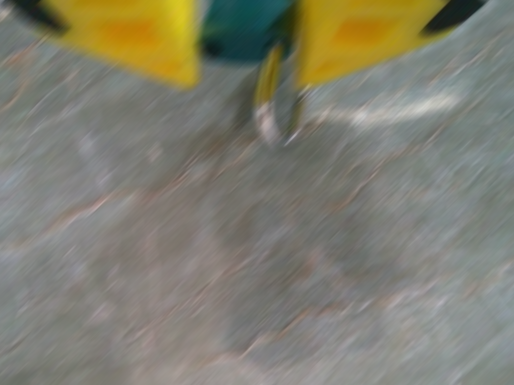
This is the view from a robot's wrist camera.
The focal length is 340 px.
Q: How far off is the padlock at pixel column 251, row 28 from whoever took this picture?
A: 88 millimetres
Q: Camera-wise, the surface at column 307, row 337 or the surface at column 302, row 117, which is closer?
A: The surface at column 307, row 337
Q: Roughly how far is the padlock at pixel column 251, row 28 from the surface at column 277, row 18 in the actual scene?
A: 8 millimetres
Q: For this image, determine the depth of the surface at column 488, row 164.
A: 101 millimetres
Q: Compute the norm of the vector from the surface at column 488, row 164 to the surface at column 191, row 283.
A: 92 millimetres
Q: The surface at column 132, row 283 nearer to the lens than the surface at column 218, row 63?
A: Yes
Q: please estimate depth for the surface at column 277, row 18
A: 90 millimetres
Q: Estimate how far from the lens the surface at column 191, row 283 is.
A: 95 millimetres
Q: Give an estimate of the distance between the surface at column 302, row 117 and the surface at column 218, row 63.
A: 36 millimetres
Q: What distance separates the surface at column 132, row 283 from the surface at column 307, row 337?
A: 50 millimetres
